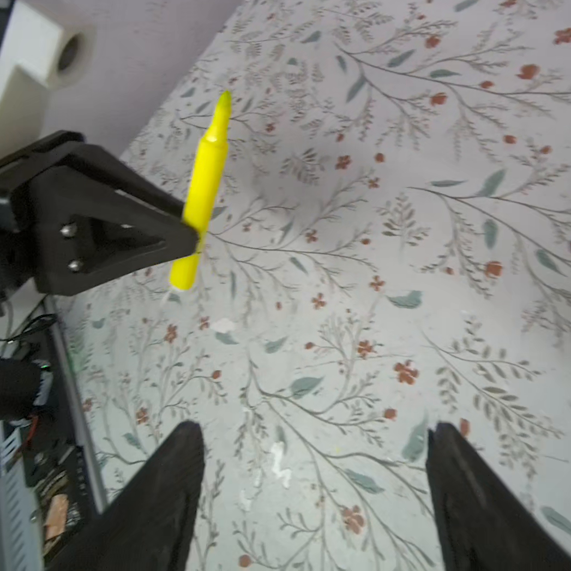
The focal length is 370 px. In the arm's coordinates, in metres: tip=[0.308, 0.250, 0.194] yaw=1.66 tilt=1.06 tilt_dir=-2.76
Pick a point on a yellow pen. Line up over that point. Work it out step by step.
Yellow pen: pixel (212, 149)
Spot straight below the gripper: (449, 458)
Error right in the image: about -0.058 m
Error up in the image: about 0.121 m
Image right, in the arm's axes = (cos(yaw), sin(yaw)) = (cos(1.66), sin(1.66)) = (-0.089, 0.996)
Image up, in the arm's axes = (-sin(yaw), cos(yaw)) = (-0.996, -0.089)
Move = error right * image right + error up * image up = -0.058 * (-0.089, 0.996) + 0.121 * (-0.996, -0.089) = (-0.115, -0.069) m
Target = tip + move = (0.308, 0.250) + (-0.115, -0.069) = (0.193, 0.181) m
Distance to move = sqrt((-0.115)^2 + (-0.069)^2) = 0.134 m
Already lined up (within 0.02 m)? 0.134 >= 0.02, so no
